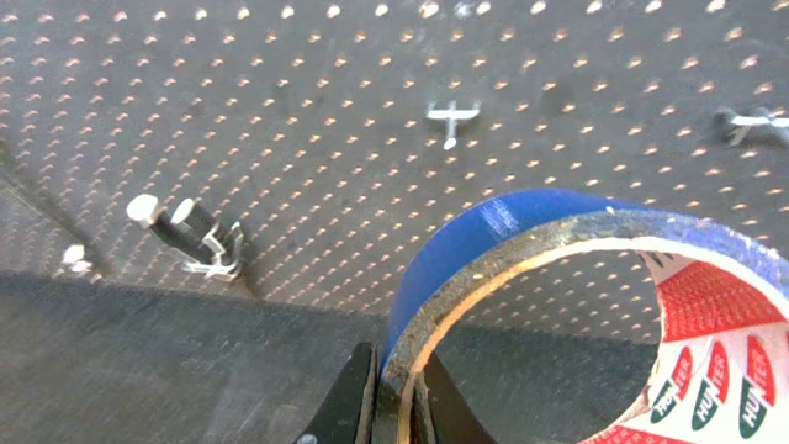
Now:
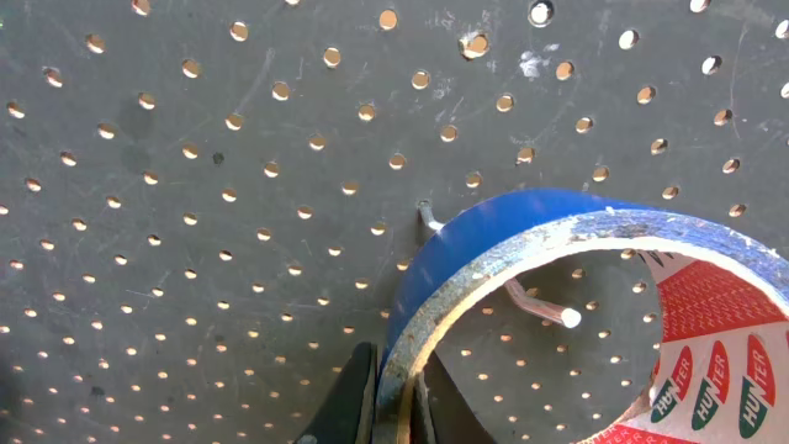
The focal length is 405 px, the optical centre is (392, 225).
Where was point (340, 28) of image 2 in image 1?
[363, 18]
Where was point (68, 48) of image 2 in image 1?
[249, 63]
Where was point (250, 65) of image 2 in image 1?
[327, 49]
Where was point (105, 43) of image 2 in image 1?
[263, 56]
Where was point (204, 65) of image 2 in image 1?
[306, 55]
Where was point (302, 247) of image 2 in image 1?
[377, 140]
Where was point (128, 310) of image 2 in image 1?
[299, 194]
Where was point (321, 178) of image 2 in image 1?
[375, 98]
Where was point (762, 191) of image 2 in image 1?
[654, 42]
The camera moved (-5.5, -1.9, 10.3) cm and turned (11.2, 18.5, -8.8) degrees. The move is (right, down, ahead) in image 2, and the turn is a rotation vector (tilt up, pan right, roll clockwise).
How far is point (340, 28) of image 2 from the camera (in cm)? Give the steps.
In image 1: (363, 18)
Lens distortion: small
Corrected for the turn = (363, 18) rotated by (-11.2, -18.5, 8.8) degrees = (259, 89)
Shift in x = 259 - 340 = -81 px
Pixels from centre = 259 - 392 = -133 px
Depth = (focal length × move right - pixels from centre × move ahead) / shift = (405 × (-5.5) - (-133) × 10.3) / (-81) = (-2227.5 - (-1369.9)) / (-81) = -857.6 / (-81) = 10.6 cm
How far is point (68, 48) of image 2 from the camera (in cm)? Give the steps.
In image 1: (249, 63)
Lens distortion: small
Corrected for the turn = (249, 63) rotated by (-11.2, -18.5, 8.8) degrees = (119, 98)
Shift in x = 119 - 68 = 51 px
Pixels from centre = 119 - 392 = -273 px
Depth = (focal length × move right - pixels from centre × move ahead) / shift = (405 × (-5.5) - (-273) × 10.3) / 51 = (-2227.5 - (-2811.9)) / 51 = 584.4 / 51 = 11.5 cm
